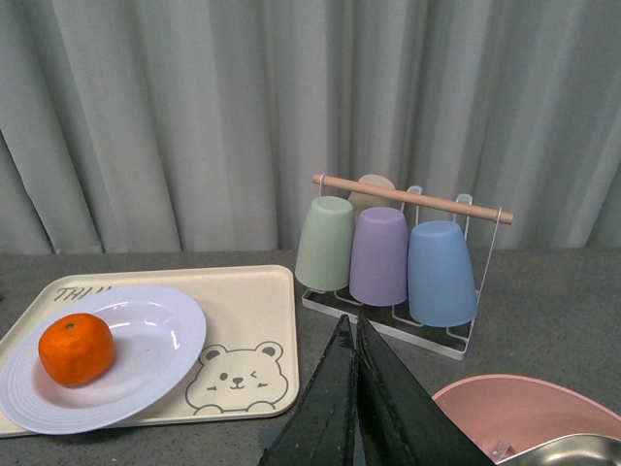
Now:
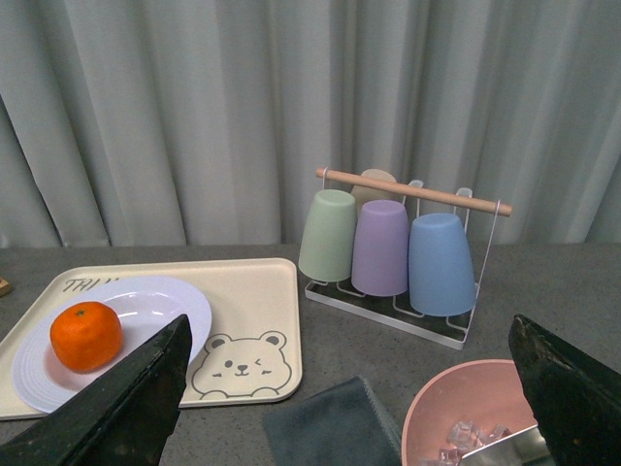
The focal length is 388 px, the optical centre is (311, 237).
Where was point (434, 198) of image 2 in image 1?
[433, 205]
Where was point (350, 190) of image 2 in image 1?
[348, 197]
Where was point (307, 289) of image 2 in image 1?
[304, 298]
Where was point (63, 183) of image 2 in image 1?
[54, 189]
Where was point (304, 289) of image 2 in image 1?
[301, 298]
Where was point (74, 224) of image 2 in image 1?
[66, 231]
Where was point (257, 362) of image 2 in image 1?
[253, 374]
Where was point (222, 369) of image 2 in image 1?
[217, 382]
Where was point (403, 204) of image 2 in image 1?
[401, 211]
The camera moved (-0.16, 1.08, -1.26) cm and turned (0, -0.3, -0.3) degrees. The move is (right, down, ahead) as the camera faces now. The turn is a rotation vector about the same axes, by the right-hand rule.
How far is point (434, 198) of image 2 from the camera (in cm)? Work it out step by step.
In image 1: (433, 205)
Lens distortion: small
Corrected for the turn = (433, 205) rotated by (0, 0.3, 0.3) degrees = (435, 206)
Parallax in y = 206 − 198 = 8 px, too small to triangulate
Depth by eye ≈ 47.4 cm
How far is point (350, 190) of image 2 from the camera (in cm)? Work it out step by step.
In image 1: (348, 197)
Lens distortion: small
Corrected for the turn = (348, 197) rotated by (0, 0.3, 0.3) degrees = (350, 197)
Parallax in y = 197 − 190 = 7 px, too small to triangulate
Depth by eye ≈ 55.3 cm
